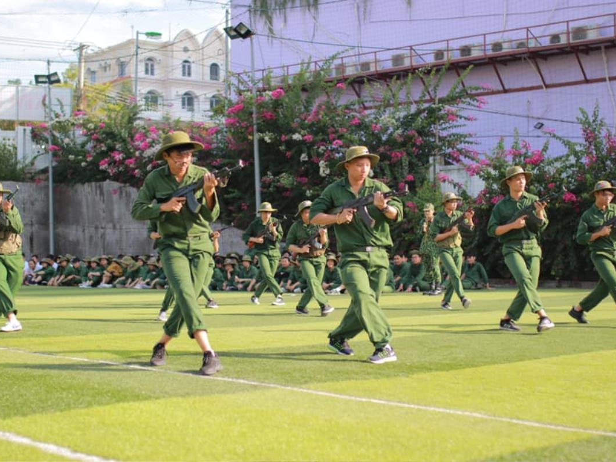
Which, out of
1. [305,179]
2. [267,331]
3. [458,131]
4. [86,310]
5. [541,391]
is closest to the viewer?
[541,391]

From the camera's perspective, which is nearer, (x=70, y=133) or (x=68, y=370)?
(x=68, y=370)

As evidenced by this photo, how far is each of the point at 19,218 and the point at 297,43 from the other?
36990mm

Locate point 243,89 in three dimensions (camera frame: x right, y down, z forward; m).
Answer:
(-2.51, -5.56, 36.95)

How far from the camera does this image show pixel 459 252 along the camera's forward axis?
18707 millimetres

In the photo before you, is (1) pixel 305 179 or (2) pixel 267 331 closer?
(2) pixel 267 331

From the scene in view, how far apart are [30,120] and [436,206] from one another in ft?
93.8

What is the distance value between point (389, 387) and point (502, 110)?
35014 mm

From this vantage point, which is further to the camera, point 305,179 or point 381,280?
point 305,179

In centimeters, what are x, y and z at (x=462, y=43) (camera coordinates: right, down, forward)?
(691, -840, 4230)

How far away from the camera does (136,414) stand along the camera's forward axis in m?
6.49

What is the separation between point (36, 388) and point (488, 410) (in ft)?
12.0

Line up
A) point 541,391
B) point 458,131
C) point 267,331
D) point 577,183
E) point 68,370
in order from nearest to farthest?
point 541,391 < point 68,370 < point 267,331 < point 577,183 < point 458,131

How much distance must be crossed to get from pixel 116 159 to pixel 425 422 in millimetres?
35725

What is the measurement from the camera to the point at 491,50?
1598 inches

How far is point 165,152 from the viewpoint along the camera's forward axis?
9077 millimetres

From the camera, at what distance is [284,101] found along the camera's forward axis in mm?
34870

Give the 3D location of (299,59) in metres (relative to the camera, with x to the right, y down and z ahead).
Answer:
(-0.42, -8.84, 48.50)

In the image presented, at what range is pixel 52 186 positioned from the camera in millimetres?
43238

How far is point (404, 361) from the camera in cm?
933

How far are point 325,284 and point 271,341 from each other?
15.5 metres

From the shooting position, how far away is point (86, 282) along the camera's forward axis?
33.7 m

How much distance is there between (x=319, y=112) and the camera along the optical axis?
34.3 m
